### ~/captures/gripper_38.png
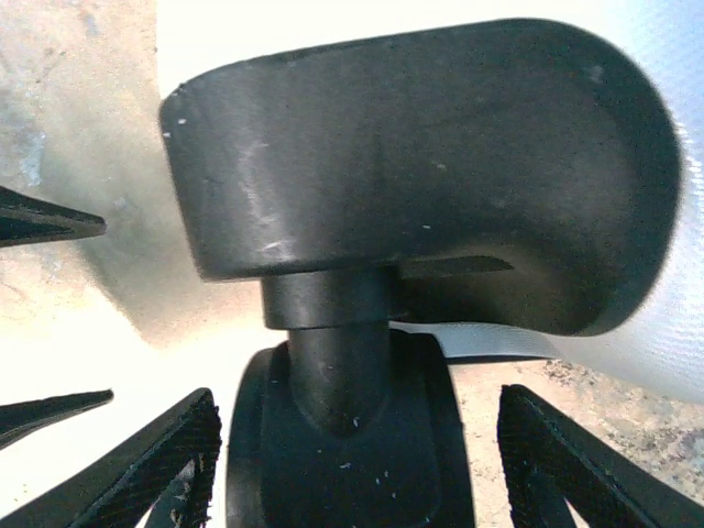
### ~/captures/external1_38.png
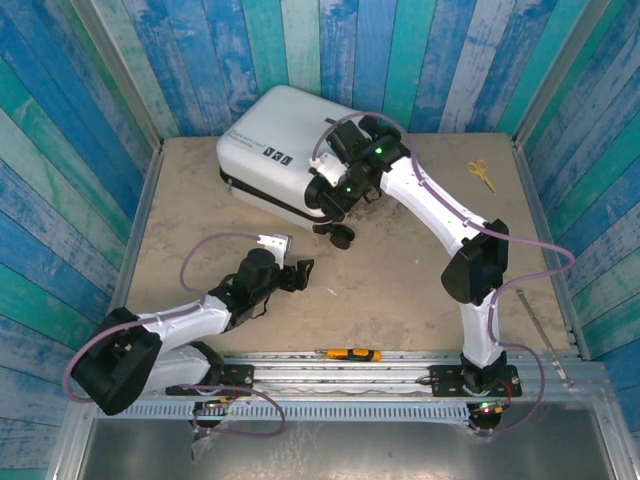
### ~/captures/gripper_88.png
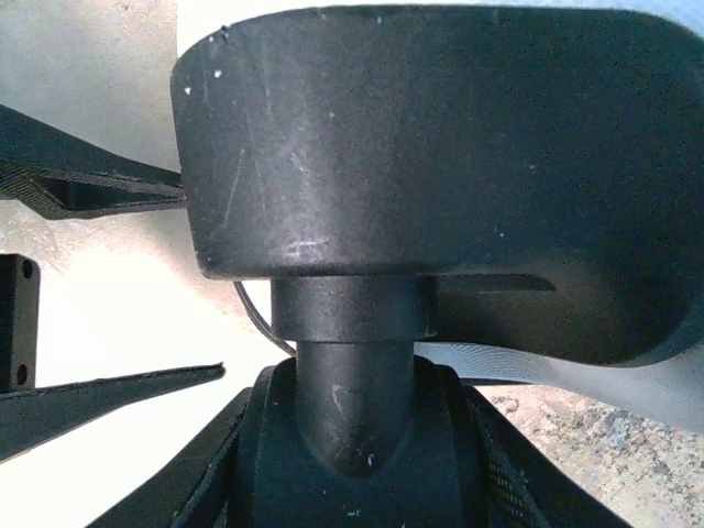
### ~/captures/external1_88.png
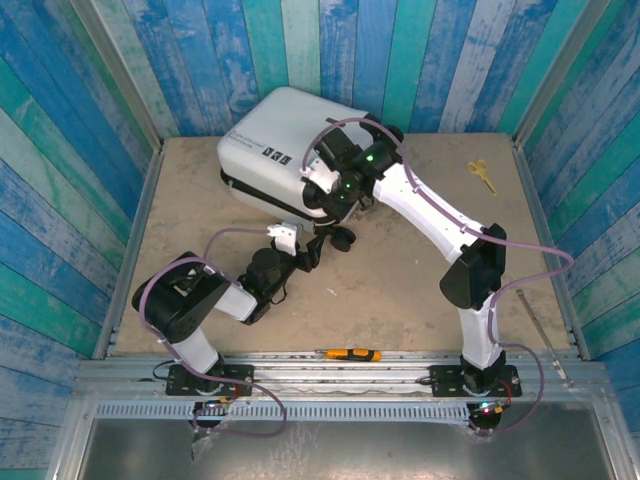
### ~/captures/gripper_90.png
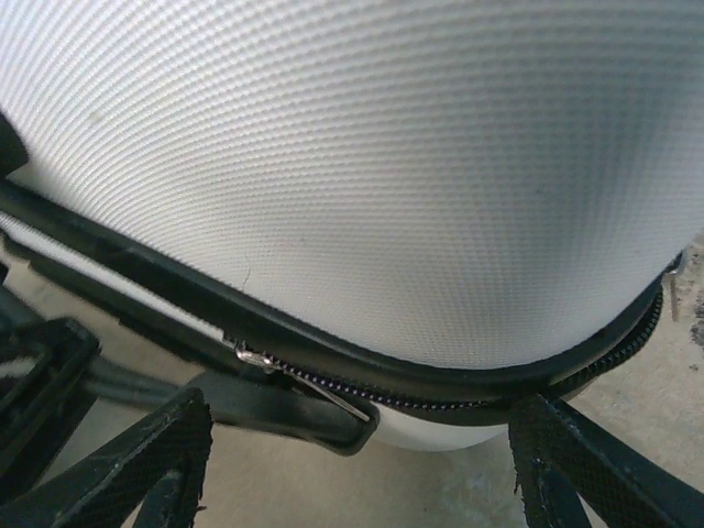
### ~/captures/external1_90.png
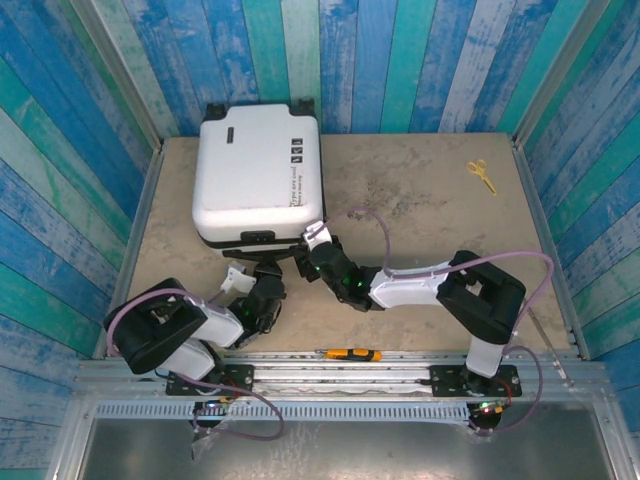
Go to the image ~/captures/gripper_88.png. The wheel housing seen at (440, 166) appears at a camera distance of 60 millimetres.
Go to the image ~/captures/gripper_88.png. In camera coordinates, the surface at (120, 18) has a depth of 260 millimetres.
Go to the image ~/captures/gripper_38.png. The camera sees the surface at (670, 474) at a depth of 270 millimetres.
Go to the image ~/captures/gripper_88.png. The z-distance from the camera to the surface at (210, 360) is 276 millimetres.
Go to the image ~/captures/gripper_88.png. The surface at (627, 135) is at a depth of 61 millimetres.
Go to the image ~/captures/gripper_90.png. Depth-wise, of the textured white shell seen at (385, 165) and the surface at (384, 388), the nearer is the textured white shell seen at (385, 165).
